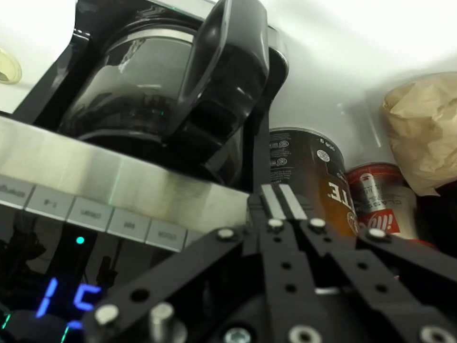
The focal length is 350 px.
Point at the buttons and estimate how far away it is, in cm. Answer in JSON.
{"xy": [90, 213], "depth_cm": 15.0}
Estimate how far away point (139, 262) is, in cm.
15.0
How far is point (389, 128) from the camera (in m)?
0.406
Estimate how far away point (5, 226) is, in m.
0.144
